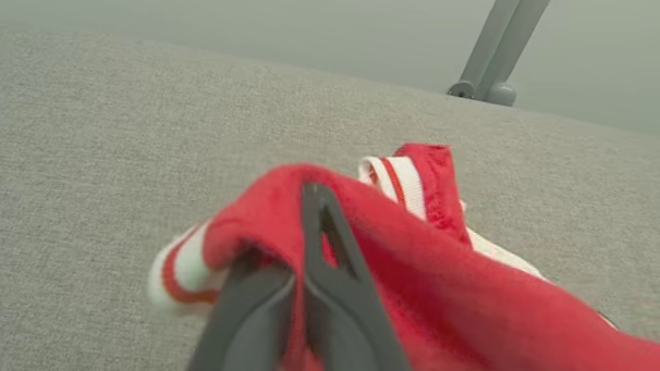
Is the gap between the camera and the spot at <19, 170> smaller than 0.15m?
No
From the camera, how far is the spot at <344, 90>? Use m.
Around 0.390m
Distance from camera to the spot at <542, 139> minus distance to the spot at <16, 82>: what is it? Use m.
Around 0.096m
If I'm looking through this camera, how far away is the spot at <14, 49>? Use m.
Around 0.331m
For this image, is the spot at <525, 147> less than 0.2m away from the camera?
No
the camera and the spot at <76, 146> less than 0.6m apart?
Yes
